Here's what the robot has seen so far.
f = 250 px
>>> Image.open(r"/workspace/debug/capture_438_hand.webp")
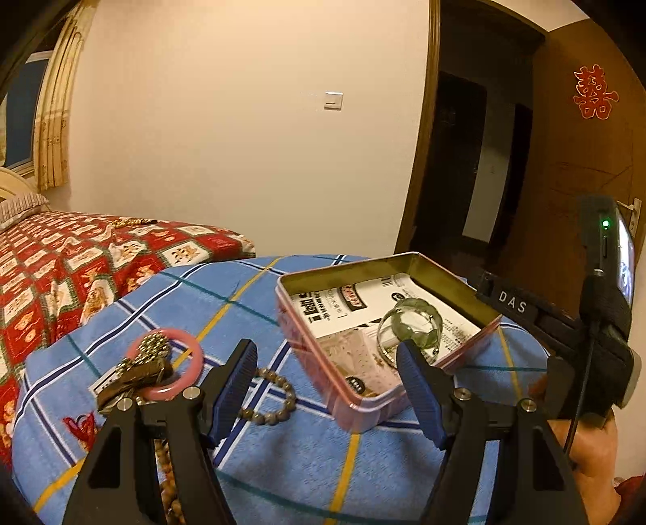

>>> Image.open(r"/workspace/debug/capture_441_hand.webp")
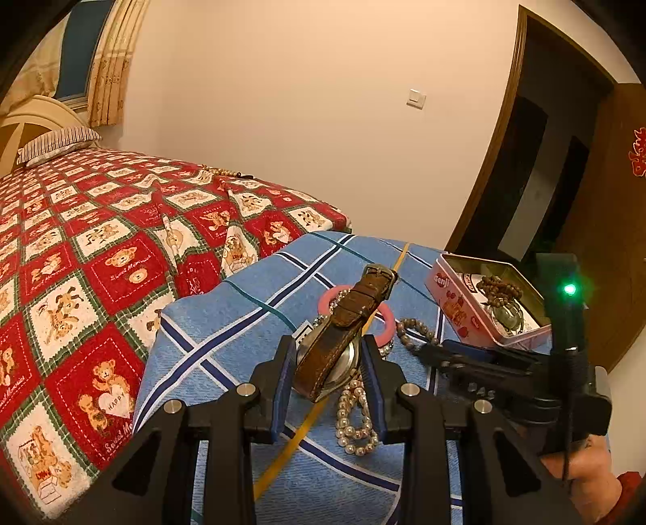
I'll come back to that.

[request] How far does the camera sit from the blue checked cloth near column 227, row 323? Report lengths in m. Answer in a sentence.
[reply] I'd estimate 0.17 meters.
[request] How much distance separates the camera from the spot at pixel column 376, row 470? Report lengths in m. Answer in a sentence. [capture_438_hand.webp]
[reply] It's 0.13 meters away.
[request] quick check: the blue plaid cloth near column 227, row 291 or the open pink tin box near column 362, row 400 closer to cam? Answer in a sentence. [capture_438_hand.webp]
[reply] The open pink tin box is closest.
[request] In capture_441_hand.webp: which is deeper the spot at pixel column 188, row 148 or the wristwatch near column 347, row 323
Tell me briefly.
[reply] Probably the spot at pixel column 188, row 148.
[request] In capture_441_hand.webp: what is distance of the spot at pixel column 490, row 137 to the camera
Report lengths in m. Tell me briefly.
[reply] 0.93 meters from the camera.
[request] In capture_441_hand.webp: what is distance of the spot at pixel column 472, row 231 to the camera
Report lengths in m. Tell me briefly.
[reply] Approximately 2.59 meters.
